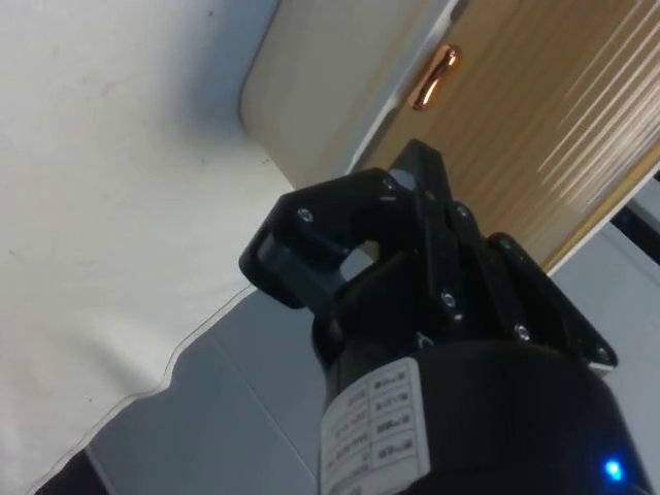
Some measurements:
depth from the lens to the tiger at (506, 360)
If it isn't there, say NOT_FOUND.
NOT_FOUND
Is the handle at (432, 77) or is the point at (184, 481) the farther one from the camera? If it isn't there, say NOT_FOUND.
The farther one is the point at (184, 481).
